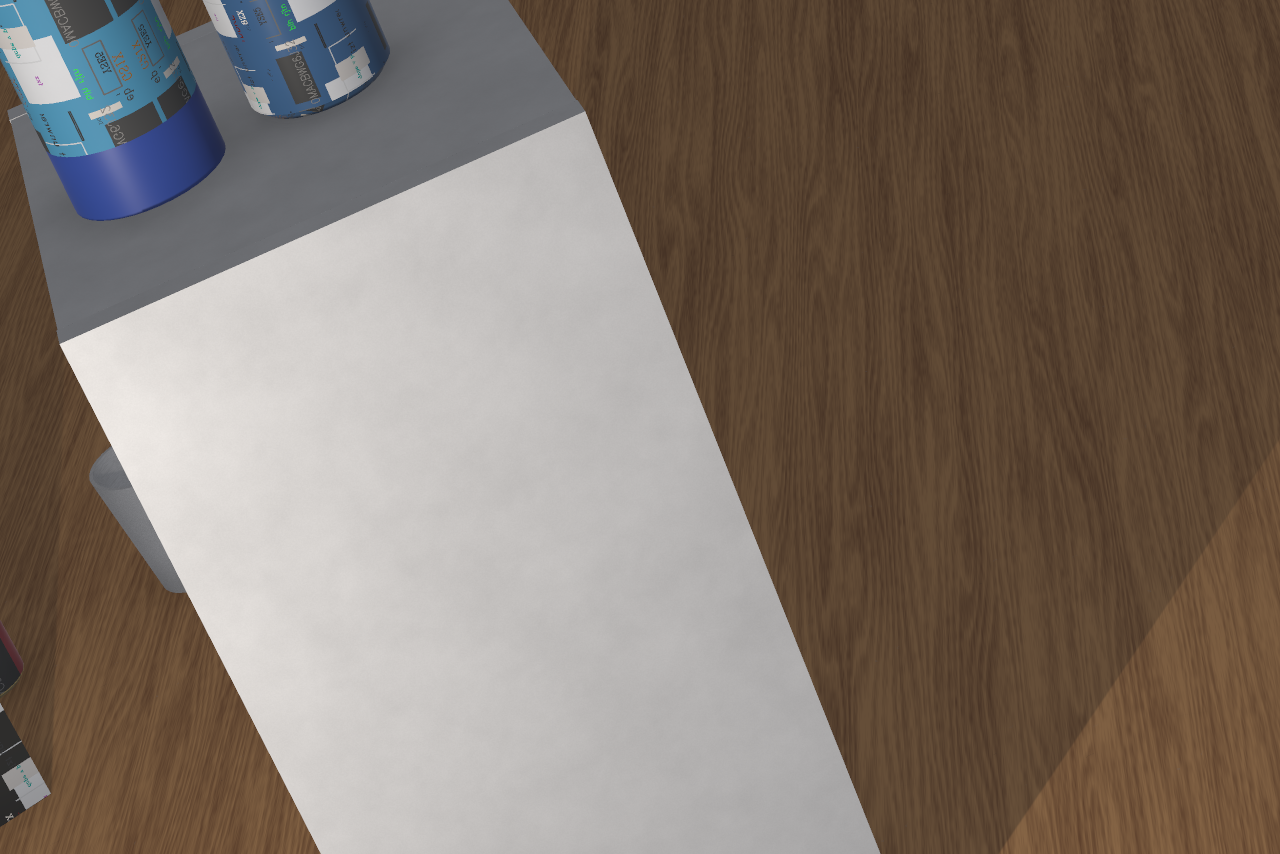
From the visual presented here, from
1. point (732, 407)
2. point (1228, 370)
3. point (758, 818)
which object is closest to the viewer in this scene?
point (758, 818)

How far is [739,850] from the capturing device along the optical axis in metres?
1.83

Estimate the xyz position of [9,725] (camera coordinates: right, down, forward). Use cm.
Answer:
(-46.1, 21.8, 234.9)

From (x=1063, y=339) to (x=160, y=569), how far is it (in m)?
0.73

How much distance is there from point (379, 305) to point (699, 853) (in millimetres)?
398

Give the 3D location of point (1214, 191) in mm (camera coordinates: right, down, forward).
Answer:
(453, -186, 2535)

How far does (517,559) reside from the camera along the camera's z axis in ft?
5.62

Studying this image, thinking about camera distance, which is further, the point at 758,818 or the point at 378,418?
the point at 758,818

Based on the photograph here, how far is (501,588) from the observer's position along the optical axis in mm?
1718

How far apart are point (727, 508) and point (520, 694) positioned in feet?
0.50

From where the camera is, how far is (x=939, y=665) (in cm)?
214.0

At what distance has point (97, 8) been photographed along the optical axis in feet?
5.40

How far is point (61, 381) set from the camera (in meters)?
2.96

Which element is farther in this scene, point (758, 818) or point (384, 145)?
point (758, 818)

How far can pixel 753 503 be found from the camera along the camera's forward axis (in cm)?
238.6

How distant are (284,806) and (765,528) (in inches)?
15.84

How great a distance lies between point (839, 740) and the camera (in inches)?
83.05

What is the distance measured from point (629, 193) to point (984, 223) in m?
0.40

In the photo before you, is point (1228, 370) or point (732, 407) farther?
point (732, 407)

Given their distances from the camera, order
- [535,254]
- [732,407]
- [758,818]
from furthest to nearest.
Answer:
[732,407]
[758,818]
[535,254]

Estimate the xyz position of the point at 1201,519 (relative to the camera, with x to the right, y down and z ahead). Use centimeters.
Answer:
(38.0, 6.3, 217.6)

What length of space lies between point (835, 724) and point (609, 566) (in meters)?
0.44

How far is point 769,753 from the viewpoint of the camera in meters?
1.81
